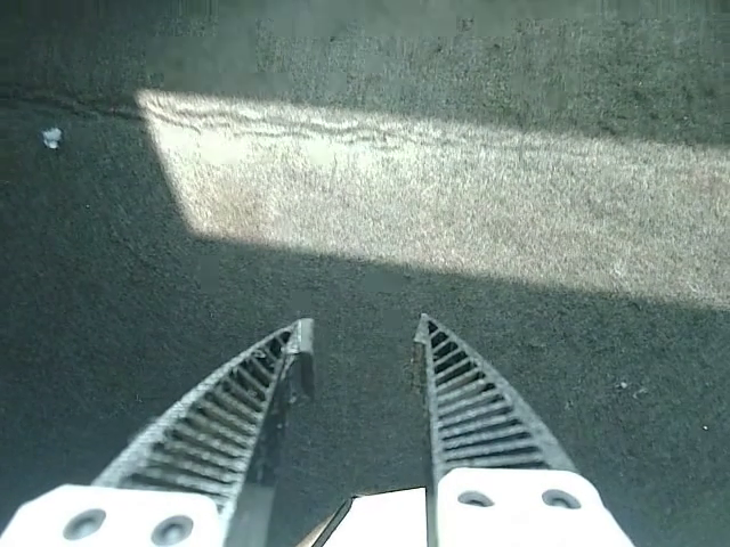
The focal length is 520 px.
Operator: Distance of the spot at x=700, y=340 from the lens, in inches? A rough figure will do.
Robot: It's roughly 11 inches from the lens.
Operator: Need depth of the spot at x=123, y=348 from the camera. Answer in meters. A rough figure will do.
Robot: 0.30 meters.
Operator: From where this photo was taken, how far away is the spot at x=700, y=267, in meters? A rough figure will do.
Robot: Around 0.29 meters.
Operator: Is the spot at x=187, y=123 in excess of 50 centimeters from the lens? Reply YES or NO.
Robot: NO
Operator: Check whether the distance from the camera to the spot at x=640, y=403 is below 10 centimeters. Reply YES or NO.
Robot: NO
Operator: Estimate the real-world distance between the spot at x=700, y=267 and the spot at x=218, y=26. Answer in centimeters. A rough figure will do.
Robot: 32 centimeters or so.
